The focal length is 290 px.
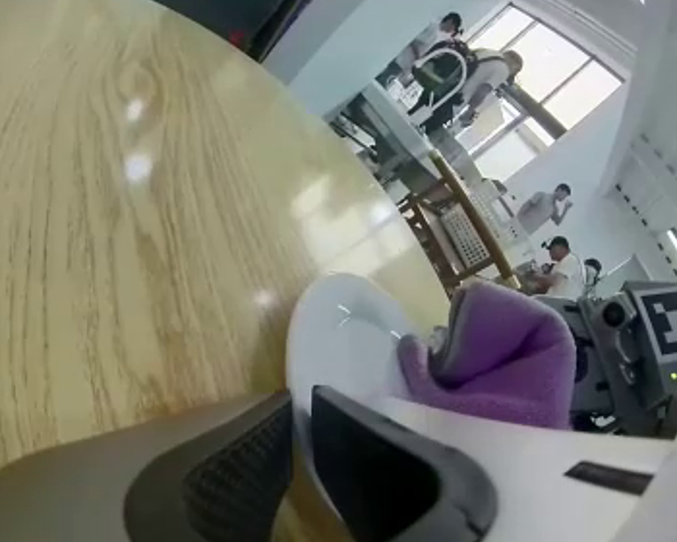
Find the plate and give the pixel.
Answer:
(333, 318)

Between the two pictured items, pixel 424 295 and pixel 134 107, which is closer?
pixel 134 107

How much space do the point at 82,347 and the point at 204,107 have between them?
17.9 centimetres

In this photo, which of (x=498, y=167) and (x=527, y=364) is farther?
(x=498, y=167)

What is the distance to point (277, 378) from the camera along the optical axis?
12.9 cm

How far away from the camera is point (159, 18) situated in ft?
0.629

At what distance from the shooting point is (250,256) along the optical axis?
0.461 ft

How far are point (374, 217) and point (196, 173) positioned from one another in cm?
21.9

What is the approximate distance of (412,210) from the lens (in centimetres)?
76.0

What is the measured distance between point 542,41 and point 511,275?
6895 mm

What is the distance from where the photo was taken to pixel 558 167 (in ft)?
13.630

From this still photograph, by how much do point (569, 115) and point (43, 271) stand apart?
650.2 centimetres

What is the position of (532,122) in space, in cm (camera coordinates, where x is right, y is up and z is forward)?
(371.1, 265.8, 457.2)

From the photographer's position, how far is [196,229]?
122mm

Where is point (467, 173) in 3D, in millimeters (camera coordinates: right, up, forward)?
(1009, 737, 2107)

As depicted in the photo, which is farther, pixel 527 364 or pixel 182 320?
pixel 527 364

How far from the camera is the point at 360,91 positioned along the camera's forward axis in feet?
2.565

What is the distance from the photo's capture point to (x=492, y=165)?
5029 millimetres
